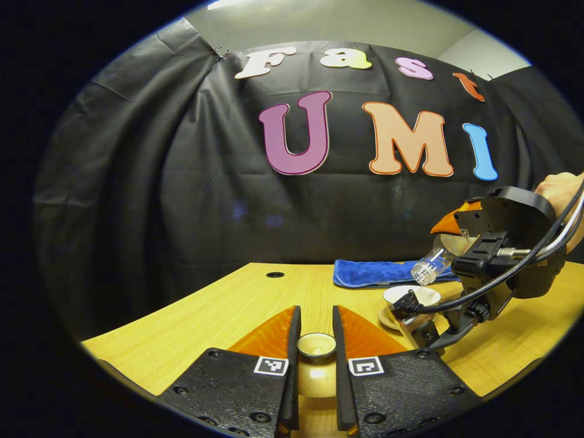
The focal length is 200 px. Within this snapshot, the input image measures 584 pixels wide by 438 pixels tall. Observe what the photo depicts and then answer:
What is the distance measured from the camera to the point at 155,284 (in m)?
0.52

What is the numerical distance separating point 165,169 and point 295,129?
462 mm

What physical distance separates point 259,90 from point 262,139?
267 millimetres

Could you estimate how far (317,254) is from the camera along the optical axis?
25.56 inches

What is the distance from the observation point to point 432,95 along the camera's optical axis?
1.608 ft

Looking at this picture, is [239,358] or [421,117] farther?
[421,117]

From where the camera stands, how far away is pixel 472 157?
1.550 ft

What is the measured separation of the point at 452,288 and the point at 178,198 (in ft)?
2.71

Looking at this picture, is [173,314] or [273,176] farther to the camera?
[273,176]

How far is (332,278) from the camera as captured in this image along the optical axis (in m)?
0.50

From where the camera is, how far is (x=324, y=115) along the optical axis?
0.48 meters

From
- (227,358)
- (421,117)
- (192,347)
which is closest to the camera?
(227,358)

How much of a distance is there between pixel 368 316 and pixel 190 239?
585 millimetres

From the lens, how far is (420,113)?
19.72 inches

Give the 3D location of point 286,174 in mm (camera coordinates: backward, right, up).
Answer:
(-629, -21, 168)

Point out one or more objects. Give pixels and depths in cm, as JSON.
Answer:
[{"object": "cream teacup lid", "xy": [316, 347], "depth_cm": 9.5}]

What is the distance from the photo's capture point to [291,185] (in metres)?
0.64

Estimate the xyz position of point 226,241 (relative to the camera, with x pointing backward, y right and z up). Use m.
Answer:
(-0.667, -0.236, -0.090)
